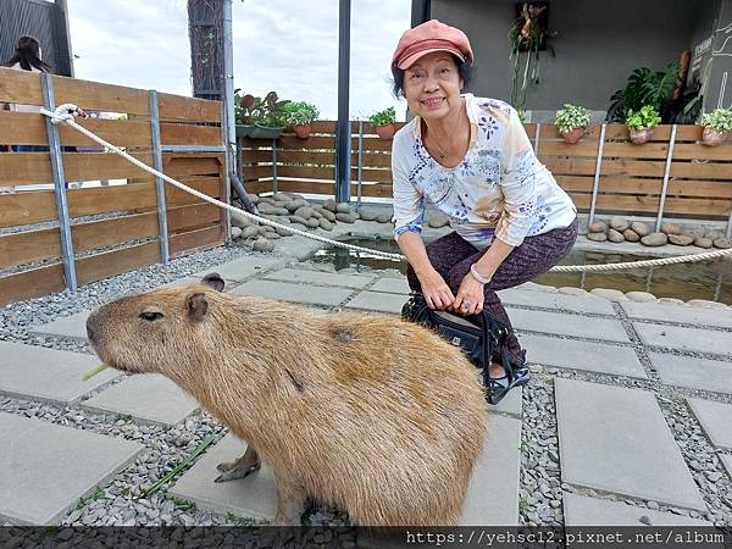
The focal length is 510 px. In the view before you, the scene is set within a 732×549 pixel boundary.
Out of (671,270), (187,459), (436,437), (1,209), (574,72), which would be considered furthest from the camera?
(574,72)

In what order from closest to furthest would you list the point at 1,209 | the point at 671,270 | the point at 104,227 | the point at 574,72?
the point at 1,209
the point at 104,227
the point at 671,270
the point at 574,72

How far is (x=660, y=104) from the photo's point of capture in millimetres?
8617

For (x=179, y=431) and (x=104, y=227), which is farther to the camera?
(x=104, y=227)

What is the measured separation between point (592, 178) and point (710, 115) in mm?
1518

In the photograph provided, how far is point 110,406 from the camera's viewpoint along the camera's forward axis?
87.5 inches

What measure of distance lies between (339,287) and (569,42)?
8046 mm

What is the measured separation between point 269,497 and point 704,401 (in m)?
2.05

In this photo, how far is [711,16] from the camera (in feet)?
26.0

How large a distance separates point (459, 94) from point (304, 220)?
5372 mm

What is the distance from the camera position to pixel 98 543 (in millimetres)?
1516

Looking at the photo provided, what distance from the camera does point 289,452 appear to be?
4.70 ft

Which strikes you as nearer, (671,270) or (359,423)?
(359,423)

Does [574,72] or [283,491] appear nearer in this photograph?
[283,491]

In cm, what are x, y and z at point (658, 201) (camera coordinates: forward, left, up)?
(691, -396, 98)

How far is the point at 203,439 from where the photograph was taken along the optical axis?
2.03m

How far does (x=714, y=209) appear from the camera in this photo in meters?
6.74

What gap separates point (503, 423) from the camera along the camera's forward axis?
2.16 meters

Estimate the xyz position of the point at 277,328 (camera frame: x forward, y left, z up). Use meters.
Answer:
(1.53, 0.27, -0.16)

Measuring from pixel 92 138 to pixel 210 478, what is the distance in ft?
9.21

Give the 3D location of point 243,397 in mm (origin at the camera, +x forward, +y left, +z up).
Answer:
(1449, 349, -349)

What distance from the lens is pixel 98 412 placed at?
2.20m

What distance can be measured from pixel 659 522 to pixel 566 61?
31.7 ft
